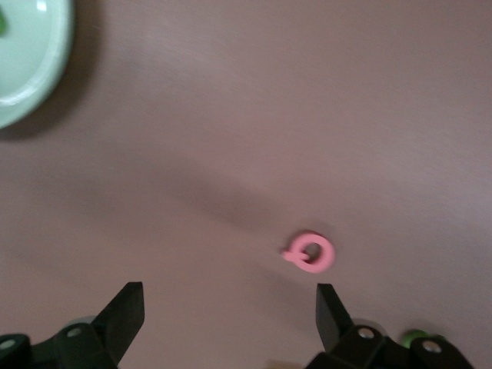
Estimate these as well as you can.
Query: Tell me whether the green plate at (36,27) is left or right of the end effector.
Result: left
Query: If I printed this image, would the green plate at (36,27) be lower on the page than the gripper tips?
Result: no
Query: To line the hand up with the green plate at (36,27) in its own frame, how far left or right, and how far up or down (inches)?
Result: left by 6.2, up by 7.2
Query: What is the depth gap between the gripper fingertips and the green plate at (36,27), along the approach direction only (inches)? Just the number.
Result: 3.4
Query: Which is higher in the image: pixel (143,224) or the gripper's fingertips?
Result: pixel (143,224)
